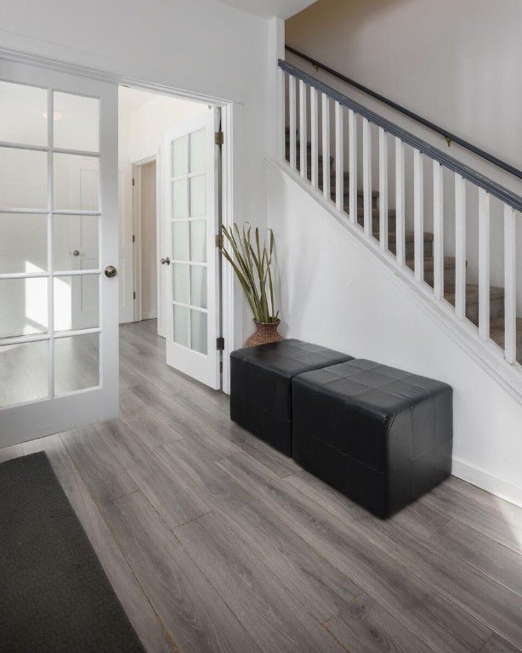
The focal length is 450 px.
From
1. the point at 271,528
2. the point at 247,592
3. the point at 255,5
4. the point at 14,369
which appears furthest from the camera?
the point at 255,5

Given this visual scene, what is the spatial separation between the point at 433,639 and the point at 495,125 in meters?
2.92

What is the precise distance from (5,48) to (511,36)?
2.90m

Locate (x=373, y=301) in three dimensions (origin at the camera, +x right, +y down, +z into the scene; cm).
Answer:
(63, -14, 249)

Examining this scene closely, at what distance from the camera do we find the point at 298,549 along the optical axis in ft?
5.32

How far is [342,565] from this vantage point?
1.54 metres

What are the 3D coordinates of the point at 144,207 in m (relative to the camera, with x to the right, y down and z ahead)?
(-1.54, -1.56, 5.86)

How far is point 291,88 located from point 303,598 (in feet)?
9.95

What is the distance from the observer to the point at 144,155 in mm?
5262

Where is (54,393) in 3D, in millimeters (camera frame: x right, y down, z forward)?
(-1173, 380, 2535)

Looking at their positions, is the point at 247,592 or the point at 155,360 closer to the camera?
the point at 247,592

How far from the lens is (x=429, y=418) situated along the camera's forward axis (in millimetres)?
1954

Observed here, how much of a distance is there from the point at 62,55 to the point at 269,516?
244cm

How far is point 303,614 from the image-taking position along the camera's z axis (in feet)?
4.36

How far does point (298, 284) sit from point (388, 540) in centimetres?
174

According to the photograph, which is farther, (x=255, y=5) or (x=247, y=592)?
(x=255, y=5)

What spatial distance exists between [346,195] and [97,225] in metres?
1.92

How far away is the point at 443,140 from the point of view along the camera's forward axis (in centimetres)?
317

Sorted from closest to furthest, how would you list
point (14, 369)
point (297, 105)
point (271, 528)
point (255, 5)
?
point (271, 528), point (14, 369), point (255, 5), point (297, 105)

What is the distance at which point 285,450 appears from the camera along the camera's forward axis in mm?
2307

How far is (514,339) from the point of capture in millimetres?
1908

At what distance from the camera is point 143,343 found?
187 inches

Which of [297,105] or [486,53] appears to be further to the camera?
[297,105]
